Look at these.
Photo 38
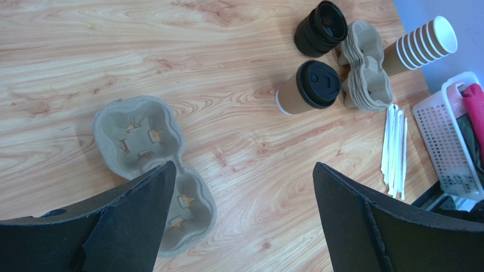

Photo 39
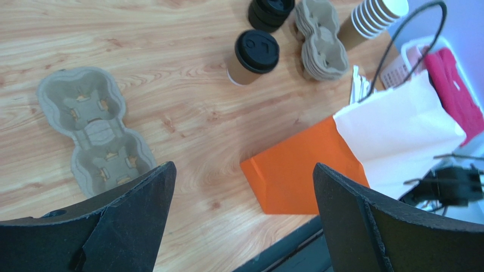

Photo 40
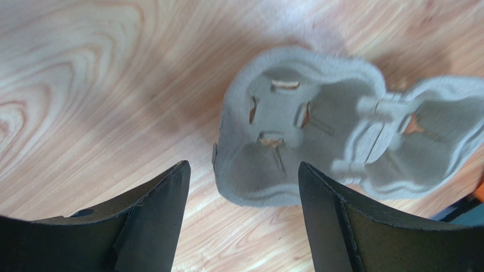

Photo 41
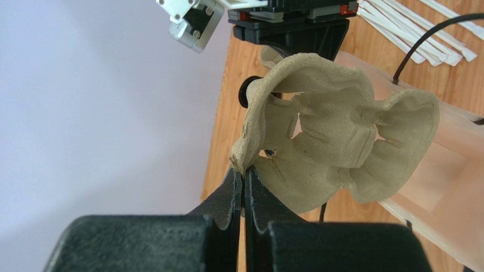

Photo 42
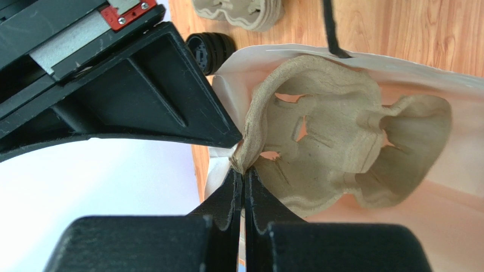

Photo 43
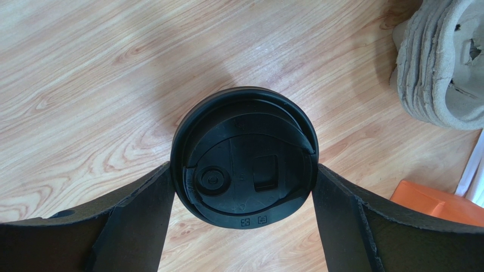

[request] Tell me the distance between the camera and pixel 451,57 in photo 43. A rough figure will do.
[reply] 17 centimeters
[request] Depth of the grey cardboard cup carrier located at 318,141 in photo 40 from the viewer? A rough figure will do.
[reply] 18 centimeters
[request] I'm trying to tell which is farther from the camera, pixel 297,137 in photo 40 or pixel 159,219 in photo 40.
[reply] Pixel 297,137 in photo 40
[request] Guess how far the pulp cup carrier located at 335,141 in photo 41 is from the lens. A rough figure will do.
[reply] 16 centimeters
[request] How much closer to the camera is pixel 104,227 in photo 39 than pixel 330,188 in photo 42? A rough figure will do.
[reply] 8 centimeters
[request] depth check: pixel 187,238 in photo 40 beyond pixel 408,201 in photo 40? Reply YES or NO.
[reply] NO
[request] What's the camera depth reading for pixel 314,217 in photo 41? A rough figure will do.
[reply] 59 centimeters
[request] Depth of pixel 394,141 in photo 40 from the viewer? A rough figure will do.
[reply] 21 centimeters
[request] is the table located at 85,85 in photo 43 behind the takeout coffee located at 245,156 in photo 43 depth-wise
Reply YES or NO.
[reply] YES
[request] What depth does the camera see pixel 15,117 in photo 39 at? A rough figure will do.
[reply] 36 centimeters
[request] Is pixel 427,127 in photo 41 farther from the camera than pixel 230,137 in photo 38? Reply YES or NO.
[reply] NO
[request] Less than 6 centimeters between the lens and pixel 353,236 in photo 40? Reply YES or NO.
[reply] NO
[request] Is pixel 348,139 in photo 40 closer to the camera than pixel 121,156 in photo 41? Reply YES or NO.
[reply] YES
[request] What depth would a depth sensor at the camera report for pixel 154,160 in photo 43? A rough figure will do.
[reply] 23 centimeters
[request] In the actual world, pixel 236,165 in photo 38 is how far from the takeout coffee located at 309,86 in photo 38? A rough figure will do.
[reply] 18 centimeters
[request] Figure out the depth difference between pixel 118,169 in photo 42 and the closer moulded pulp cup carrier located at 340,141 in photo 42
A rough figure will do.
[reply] 52 centimeters
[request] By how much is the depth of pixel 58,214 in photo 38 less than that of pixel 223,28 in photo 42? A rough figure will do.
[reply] 48 centimeters
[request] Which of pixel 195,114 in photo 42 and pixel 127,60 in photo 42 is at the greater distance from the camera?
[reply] Pixel 195,114 in photo 42
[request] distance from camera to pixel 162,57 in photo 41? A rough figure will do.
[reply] 71 centimeters
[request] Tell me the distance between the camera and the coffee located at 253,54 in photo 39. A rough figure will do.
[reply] 44 centimeters
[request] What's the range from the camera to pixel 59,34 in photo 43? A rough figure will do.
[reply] 18 centimeters
